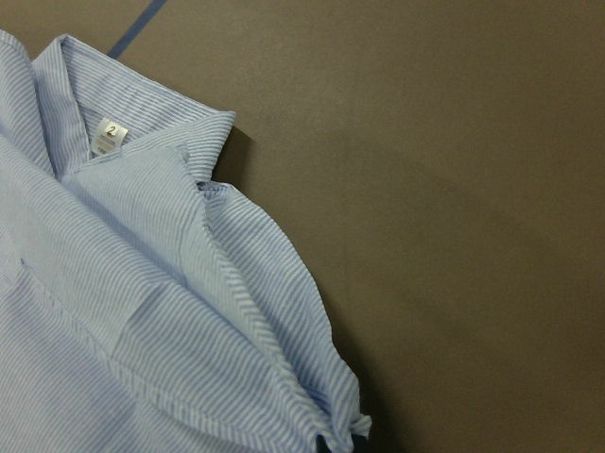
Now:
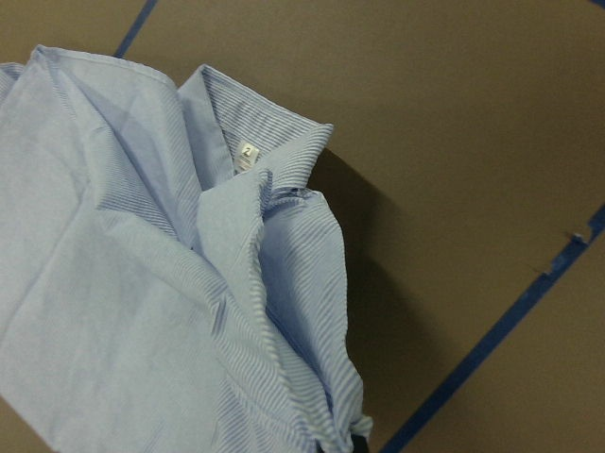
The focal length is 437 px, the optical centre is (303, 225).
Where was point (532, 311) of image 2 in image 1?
out of view
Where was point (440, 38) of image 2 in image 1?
[565, 48]
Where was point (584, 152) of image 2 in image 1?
out of view
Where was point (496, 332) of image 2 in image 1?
out of view
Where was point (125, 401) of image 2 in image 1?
out of view
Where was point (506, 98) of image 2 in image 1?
out of view
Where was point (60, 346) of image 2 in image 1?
out of view
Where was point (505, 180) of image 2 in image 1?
out of view
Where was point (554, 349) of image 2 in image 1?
out of view
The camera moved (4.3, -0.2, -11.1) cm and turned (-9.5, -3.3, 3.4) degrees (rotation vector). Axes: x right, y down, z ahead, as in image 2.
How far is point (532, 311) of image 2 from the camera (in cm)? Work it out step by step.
In image 1: out of view, so can't triangulate
Estimated depth ≈ 27.5 cm
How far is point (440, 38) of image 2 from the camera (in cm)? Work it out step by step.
In image 1: (565, 48)
Lens distortion: small
Without the rotation = (565, 48) rotated by (9.5, 3.3, -3.4) degrees = (612, -71)
Disparity in x = 612 − 440 = 172 px
Pixels from centre = 612 − 303 = 309 px
Depth = (focal length × move right − pixels from centre × move ahead) / disparity = (437 × 4.3 − 309 × (-11.1)) / 172 = (1879.1 − (-3429.9)) / 172 = 5309 / 172 = 30.9 cm
